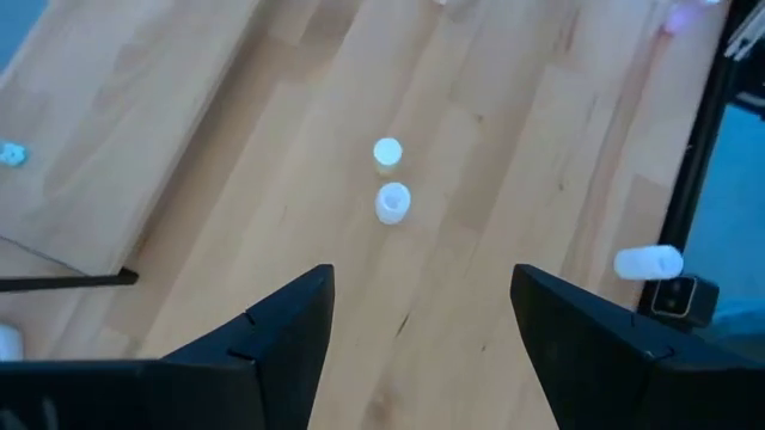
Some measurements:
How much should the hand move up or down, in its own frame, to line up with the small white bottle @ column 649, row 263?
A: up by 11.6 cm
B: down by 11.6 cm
B

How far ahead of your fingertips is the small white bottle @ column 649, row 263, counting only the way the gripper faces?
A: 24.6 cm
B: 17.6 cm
A

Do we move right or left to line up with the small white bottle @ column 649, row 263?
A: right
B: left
A

